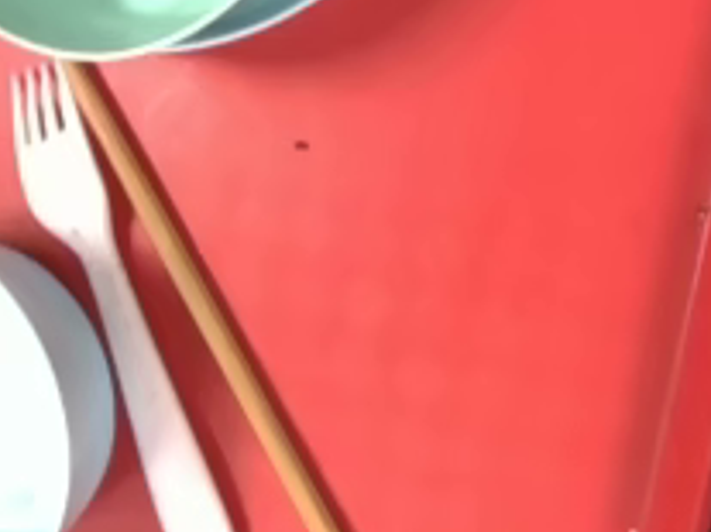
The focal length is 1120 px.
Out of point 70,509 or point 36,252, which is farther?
point 36,252

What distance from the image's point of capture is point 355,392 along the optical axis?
30.8 centimetres

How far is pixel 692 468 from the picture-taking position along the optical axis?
26.5cm

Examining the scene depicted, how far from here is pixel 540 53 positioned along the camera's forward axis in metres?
0.283

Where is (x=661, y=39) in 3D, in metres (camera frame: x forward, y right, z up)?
(0.274, 0.072, 0.053)

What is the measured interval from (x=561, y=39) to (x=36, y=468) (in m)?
0.200

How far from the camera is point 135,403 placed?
12.72 inches

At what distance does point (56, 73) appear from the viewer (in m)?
0.322

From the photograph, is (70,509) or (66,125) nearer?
(70,509)

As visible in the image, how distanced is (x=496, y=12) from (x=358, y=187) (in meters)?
0.056

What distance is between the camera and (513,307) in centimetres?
29.2

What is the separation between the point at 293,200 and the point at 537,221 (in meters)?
0.066

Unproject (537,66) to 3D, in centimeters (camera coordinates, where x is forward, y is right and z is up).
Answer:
(28.3, 4.4, 4.8)

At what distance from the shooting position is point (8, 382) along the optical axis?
340 millimetres

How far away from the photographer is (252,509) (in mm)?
323

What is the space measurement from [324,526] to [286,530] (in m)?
0.016

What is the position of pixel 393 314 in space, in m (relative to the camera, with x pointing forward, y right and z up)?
(0.302, 0.010, -0.014)

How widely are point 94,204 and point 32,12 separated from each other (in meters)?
0.056

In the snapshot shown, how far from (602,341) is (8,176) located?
7.07 inches

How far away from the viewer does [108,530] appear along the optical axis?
340mm

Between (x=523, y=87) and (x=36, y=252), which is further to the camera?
(x=36, y=252)
